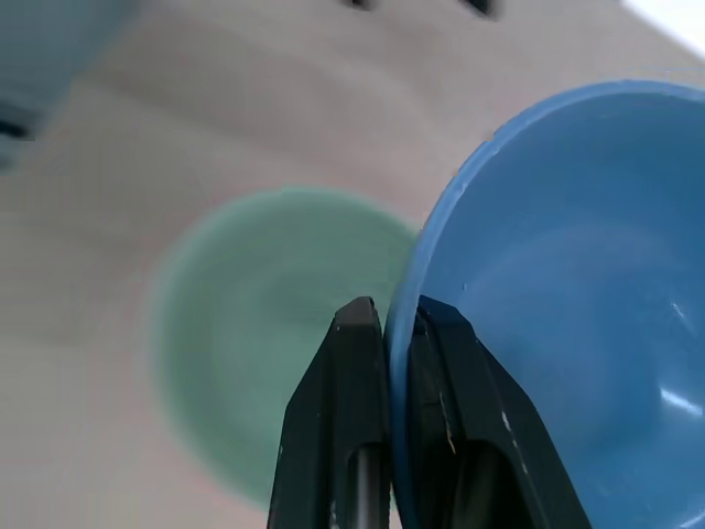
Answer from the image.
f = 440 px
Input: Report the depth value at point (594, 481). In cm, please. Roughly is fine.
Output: around 12 cm
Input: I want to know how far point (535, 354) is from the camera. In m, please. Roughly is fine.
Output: around 0.12 m
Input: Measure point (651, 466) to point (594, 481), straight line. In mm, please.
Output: around 20 mm
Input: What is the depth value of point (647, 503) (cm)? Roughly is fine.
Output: around 12 cm
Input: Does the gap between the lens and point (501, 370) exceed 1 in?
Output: yes
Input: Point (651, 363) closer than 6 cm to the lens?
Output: no
